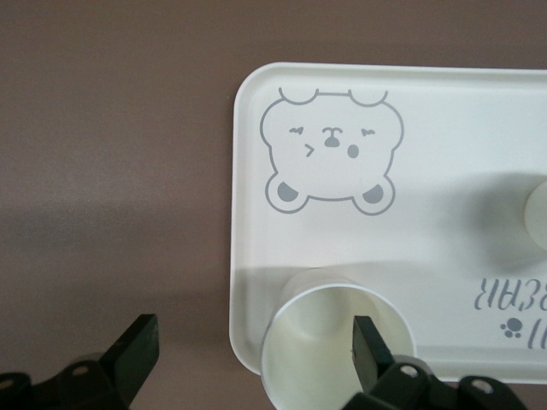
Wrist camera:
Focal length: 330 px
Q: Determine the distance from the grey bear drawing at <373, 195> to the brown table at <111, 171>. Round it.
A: 8 inches
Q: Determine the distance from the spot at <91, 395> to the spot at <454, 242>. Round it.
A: 9 inches
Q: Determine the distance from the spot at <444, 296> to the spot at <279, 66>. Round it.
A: 8 inches
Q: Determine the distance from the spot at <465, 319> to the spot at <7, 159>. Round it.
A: 14 inches
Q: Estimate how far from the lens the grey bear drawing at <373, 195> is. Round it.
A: 10 inches
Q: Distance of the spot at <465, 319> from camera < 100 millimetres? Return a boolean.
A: false
